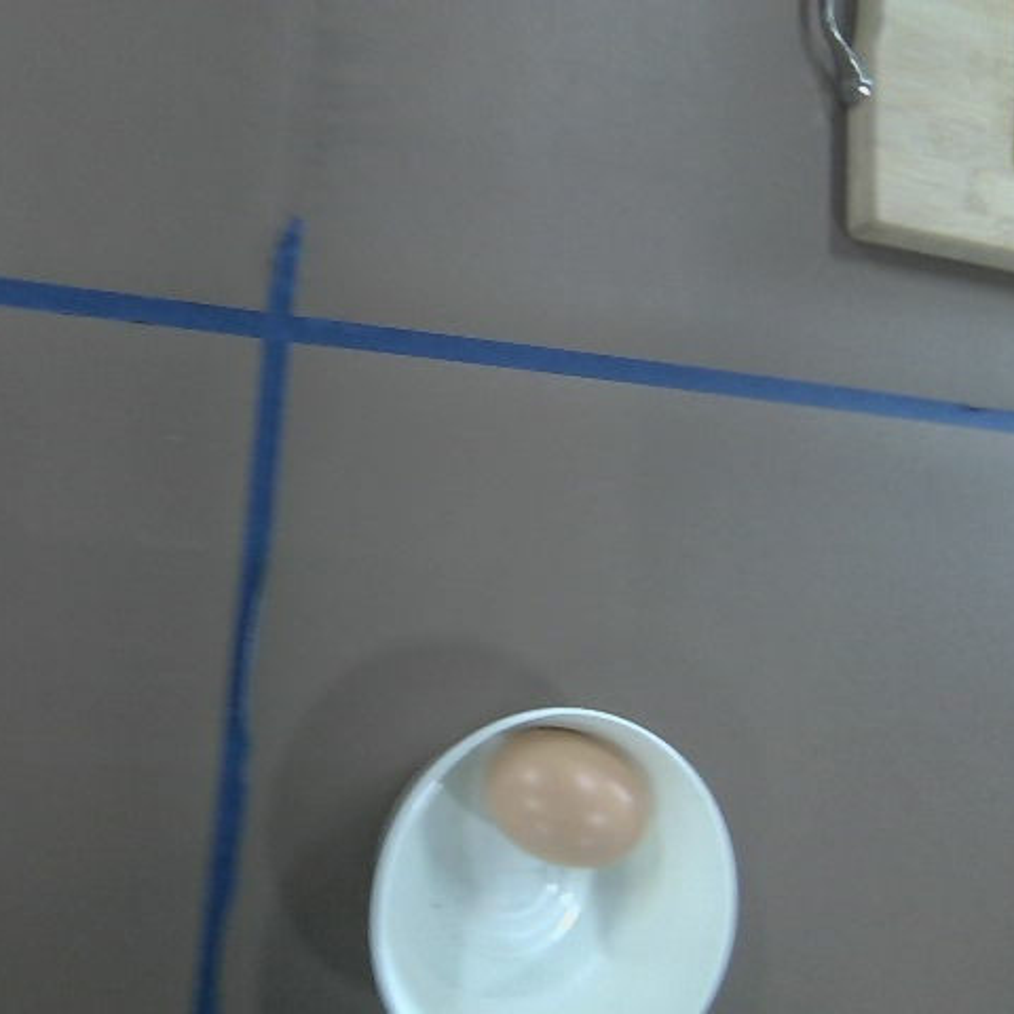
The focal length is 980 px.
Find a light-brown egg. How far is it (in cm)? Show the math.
Position in the image: (567, 793)
Edges: (488, 766), (643, 828)
Apparent span = √((643 − 488)² + (828 − 766)²) = 167 px
Real span ≈ 5.4 cm
Distance = focal length × real span / apparent span = 980 × 5.4 / 167 = 31.7 cm
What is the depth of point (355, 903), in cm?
33.9
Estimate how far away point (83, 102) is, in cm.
34.8
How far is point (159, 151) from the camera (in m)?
0.352
